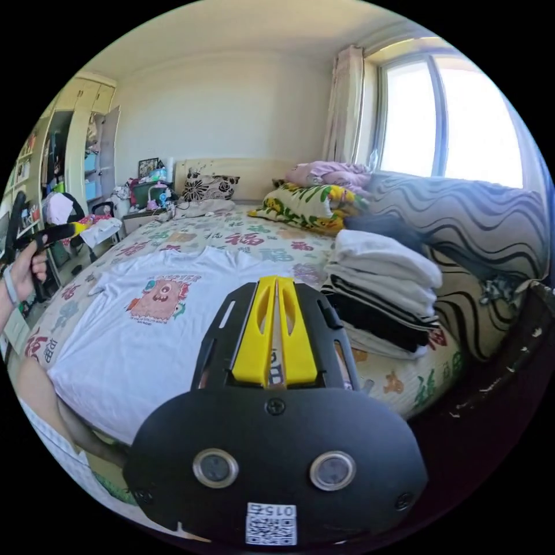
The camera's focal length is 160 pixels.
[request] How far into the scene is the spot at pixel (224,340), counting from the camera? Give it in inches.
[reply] Close to 2.8 in.
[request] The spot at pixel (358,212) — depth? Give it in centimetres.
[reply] About 106.0 cm.
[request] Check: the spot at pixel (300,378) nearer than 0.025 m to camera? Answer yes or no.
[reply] no
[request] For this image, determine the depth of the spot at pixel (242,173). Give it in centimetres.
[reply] About 177.5 cm.
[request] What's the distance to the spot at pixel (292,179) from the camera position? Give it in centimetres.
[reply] Roughly 134.4 cm.
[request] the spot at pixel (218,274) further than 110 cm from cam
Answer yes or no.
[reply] no
